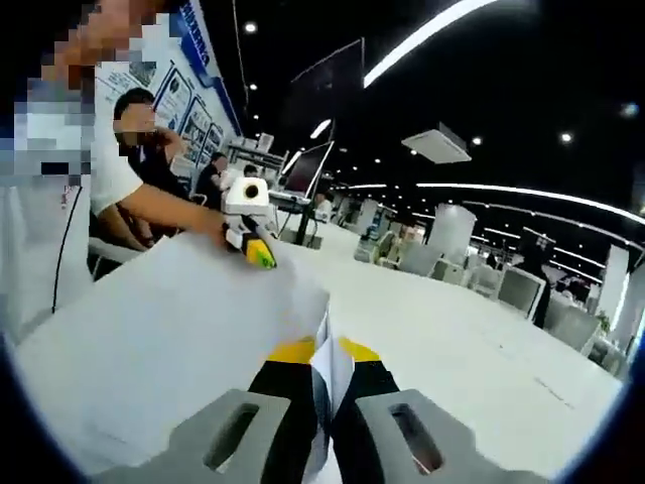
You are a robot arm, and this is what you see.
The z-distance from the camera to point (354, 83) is 602 mm.
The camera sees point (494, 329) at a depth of 358 mm.
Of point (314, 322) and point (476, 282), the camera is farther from point (476, 282).
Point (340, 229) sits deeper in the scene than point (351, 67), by 1731 mm.
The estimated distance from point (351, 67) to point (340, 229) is 1806 mm.
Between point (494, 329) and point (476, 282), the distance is 3245 mm.
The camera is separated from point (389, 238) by 2591 mm.
